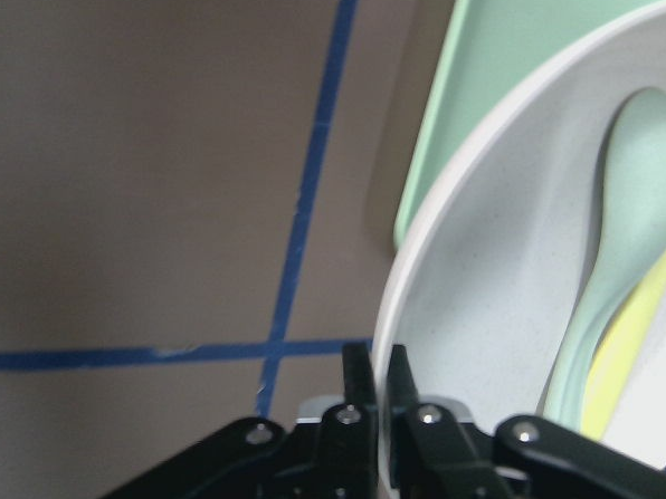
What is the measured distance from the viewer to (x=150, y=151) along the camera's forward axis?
224mm

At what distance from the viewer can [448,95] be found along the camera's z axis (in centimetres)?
27.8

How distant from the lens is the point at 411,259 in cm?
13.3

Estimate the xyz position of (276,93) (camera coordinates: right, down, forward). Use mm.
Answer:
(-26, -71, 239)

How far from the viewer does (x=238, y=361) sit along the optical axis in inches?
10.97

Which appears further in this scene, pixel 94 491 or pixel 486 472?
pixel 94 491

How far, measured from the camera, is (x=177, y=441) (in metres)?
0.278

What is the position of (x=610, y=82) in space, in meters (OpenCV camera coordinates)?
(0.080, -0.049, 0.150)

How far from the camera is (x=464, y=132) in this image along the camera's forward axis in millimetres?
291

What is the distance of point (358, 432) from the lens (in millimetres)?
107

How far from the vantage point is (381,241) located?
11.48 inches

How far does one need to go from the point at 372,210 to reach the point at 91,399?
16.8 cm

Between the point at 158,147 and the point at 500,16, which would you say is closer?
the point at 158,147

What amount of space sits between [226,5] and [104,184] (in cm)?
9.1

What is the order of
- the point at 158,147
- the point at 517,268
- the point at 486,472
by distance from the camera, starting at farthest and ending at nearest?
the point at 158,147 → the point at 517,268 → the point at 486,472

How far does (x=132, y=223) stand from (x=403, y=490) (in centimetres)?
16.9

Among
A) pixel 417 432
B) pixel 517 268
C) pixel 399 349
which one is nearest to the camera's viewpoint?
pixel 417 432

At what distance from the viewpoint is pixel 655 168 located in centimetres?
16.3

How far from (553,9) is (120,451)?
1.086ft

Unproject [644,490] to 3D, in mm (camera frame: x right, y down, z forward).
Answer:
(52, 41, 87)

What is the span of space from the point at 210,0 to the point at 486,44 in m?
0.147

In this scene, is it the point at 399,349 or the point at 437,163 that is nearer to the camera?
the point at 399,349

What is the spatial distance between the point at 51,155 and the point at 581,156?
196mm
